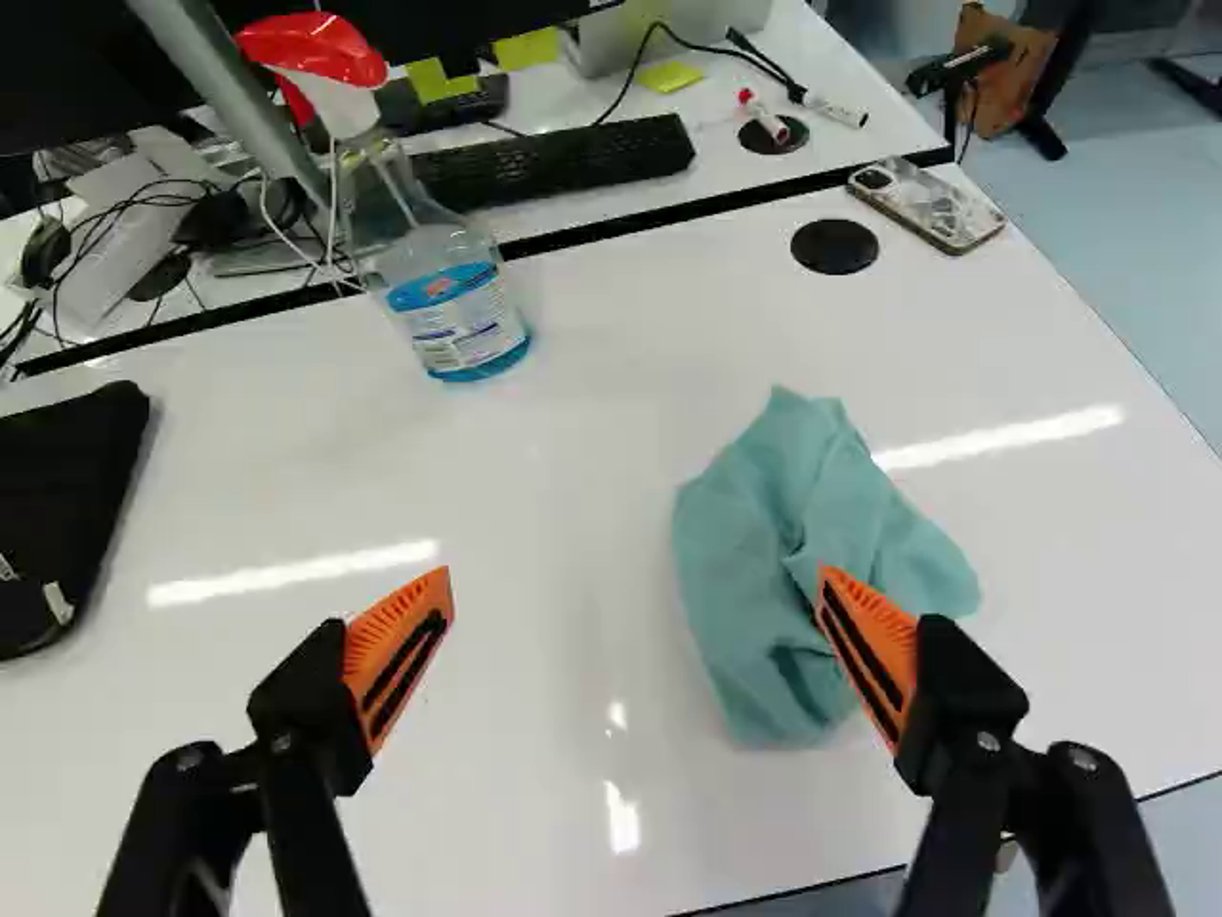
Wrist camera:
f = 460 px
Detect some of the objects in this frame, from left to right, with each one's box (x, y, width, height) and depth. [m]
clear spray bottle: [237, 11, 294, 369]; 0.361 m
yellow sticky note: [407, 57, 72, 48]; 0.541 m
black keyboard: [412, 115, 283, 97]; 0.562 m
yellow sticky note: [493, 27, 66, 44]; 0.548 m
yellow sticky note: [636, 61, 67, 33]; 0.675 m
teal cloth: [672, 388, 308, 357]; 0.316 m
red and white marker: [737, 88, 53, 57]; 0.575 m
smartphone: [848, 157, 158, 99]; 0.475 m
brown cardboard box: [955, 2, 103, 137]; 1.571 m

